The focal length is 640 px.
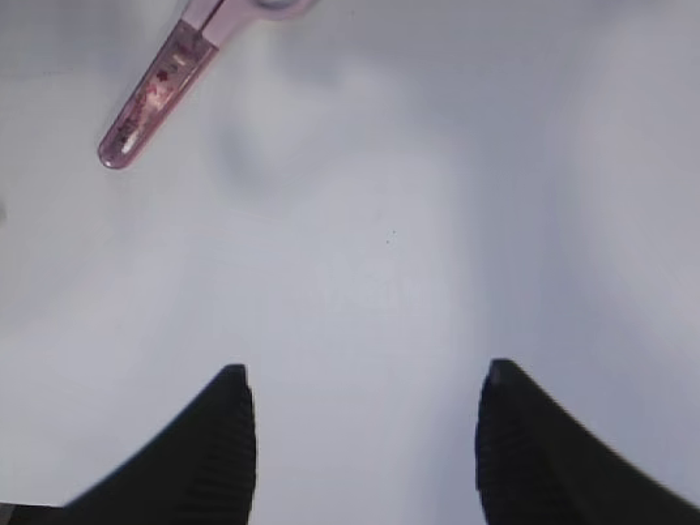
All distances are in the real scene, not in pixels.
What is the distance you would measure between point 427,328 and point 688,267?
116 mm

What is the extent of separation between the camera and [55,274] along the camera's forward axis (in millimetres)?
294

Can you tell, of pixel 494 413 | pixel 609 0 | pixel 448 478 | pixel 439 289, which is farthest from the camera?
pixel 448 478

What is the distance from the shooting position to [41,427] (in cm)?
31.8

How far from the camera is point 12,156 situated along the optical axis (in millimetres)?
279

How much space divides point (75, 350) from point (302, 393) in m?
0.11

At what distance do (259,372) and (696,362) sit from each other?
0.20m

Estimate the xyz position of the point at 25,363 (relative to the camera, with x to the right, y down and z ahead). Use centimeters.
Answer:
(-15.2, 4.7, 30.8)

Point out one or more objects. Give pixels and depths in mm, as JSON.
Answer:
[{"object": "pink scissors", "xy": [203, 47], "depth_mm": 255}]

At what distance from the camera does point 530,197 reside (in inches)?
10.66

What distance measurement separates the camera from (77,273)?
0.962 ft

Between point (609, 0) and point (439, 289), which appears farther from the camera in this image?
point (439, 289)

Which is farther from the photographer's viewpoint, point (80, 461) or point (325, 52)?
point (80, 461)

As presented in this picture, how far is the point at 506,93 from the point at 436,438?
0.16m

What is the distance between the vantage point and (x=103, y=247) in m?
0.29

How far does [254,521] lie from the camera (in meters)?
0.33

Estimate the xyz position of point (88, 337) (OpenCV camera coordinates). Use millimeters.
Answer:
(-121, 35, 302)

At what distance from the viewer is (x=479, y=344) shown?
11.48 inches
